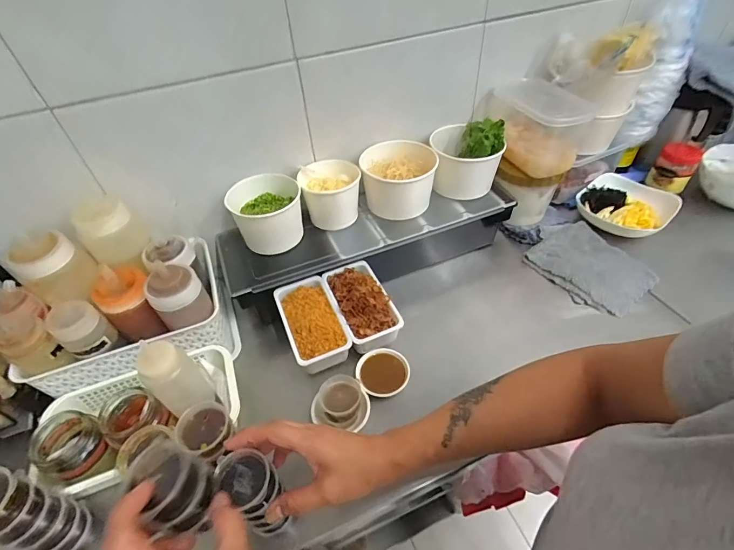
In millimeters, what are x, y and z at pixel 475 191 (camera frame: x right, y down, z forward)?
(187, -144, 653)

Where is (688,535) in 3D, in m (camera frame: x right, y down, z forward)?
(0.157, 0.127, 0.184)

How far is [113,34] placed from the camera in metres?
0.429

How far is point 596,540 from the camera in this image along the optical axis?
219 mm

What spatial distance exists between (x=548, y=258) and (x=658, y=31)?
0.414 meters

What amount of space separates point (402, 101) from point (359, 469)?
0.543 meters

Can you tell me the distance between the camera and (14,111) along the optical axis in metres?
0.429

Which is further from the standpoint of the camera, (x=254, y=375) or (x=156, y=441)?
(x=254, y=375)

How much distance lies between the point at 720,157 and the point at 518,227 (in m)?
0.439

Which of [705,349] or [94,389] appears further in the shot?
[94,389]

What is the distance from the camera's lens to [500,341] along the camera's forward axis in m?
0.596

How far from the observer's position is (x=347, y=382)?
47.9 centimetres

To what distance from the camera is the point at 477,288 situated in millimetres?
660

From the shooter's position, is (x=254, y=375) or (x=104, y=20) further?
(x=254, y=375)

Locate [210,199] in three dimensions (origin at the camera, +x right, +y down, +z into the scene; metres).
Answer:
(-0.243, -0.117, 0.584)

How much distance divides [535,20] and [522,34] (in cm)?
2.7

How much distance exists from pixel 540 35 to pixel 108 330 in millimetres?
824

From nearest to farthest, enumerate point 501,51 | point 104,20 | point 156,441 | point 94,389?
point 156,441
point 104,20
point 94,389
point 501,51

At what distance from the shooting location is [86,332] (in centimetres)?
44.5

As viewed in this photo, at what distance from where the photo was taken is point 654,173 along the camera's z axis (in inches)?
30.41

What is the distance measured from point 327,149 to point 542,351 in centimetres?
46.8

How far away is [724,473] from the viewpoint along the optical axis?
7.26 inches

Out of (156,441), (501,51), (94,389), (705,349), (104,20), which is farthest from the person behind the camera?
(501,51)
